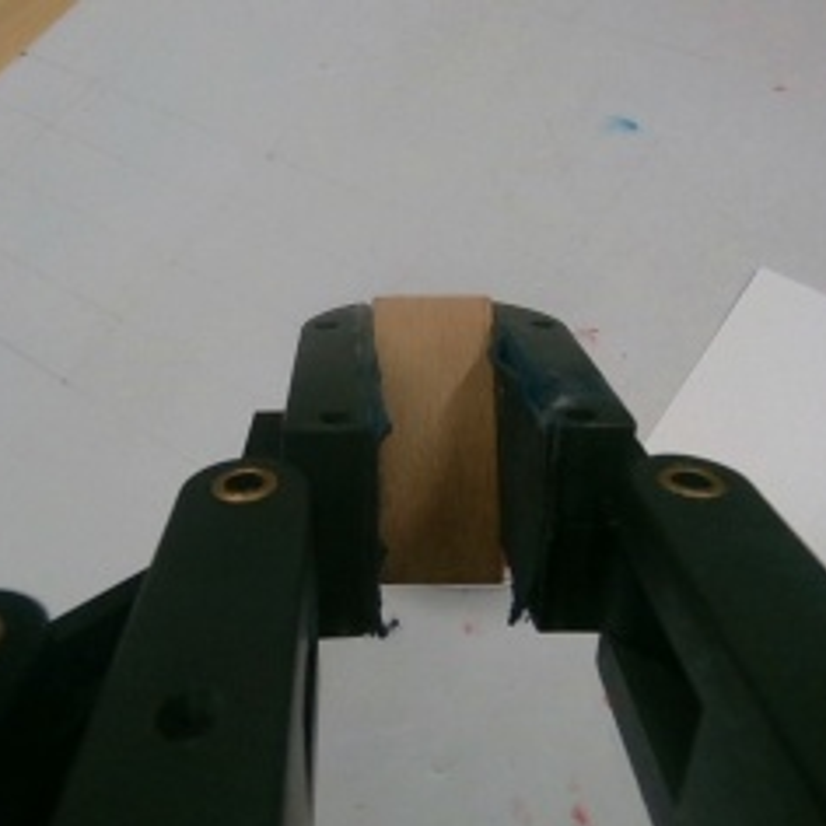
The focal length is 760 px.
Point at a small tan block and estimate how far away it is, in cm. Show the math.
Pixel: (442, 435)
Endpoints: (432, 300), (444, 583)
Size in pixels = √((444 - 432)² + (583 - 300)²) = 283 px
True size ≈ 4.0 cm
Depth = focal length · true size / size in pixels = 760 · 4.0 / 283 = 10.7 cm
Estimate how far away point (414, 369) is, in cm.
10.6
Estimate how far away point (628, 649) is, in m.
0.082
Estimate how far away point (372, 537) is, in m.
0.085
